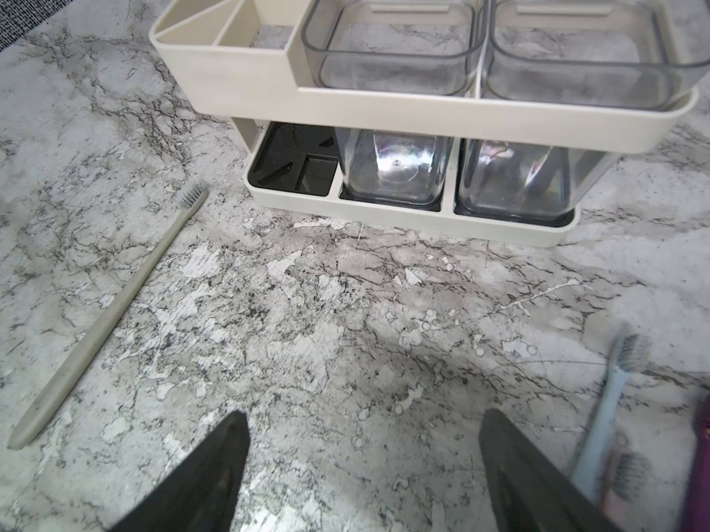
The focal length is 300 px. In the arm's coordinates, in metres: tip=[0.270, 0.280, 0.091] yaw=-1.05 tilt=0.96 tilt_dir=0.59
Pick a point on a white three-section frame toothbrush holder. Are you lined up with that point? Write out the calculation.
White three-section frame toothbrush holder: at (240, 80)
Where the gripper would land if lowered straight down: (380, 431)
Offset right in the picture: about -0.055 m
Offset up in the picture: about 0.132 m
Picture right, in the arm's axes = (cos(yaw), sin(yaw)) = (cos(-1.05), sin(-1.05)) = (0.498, -0.867)
Picture up, in the arm's axes = (-sin(yaw), cos(yaw)) = (0.867, 0.498)
Move = offset right * picture right + offset up * picture up = -0.055 * (0.498, -0.867) + 0.132 * (0.867, 0.498) = (0.087, 0.113) m
New position = tip + move = (0.270, 0.280) + (0.087, 0.113) = (0.357, 0.393) m
Distance to move = sqrt(0.087^2 + 0.113^2) = 0.143 m
Lined up (within 0.02 m)? 0.143 >= 0.02, so no
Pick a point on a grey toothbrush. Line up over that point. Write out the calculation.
Grey toothbrush: at (192, 194)
Where the gripper would land if lowered straight down: (380, 431)
Offset right in the picture: about -0.144 m
Offset up in the picture: about 0.154 m
Picture right, in the arm's axes = (cos(yaw), sin(yaw)) = (cos(-1.05), sin(-1.05)) = (0.498, -0.867)
Picture up, in the arm's axes = (-sin(yaw), cos(yaw)) = (0.867, 0.498)
Move = offset right * picture right + offset up * picture up = -0.144 * (0.498, -0.867) + 0.154 * (0.867, 0.498) = (0.062, 0.202) m
New position = tip + move = (0.270, 0.280) + (0.062, 0.202) = (0.332, 0.482) m
Distance to move = sqrt(0.062^2 + 0.202^2) = 0.211 m
Lined up to begin with (within 0.02 m)? 0.211 >= 0.02, so no
